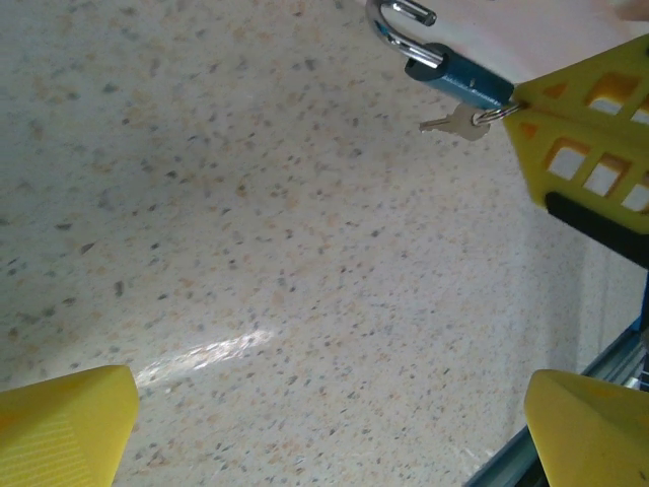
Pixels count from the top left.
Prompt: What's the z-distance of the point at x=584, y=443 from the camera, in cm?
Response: Approximately 7.3 cm

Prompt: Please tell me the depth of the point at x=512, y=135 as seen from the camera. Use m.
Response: Approximately 0.122 m

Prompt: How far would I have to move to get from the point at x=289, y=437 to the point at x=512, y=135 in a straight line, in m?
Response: Approximately 0.140 m

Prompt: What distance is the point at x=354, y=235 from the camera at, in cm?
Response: Approximately 16.7 cm

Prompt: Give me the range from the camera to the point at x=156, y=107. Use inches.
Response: Approximately 4.3 in

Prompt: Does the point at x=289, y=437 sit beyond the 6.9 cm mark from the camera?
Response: Yes

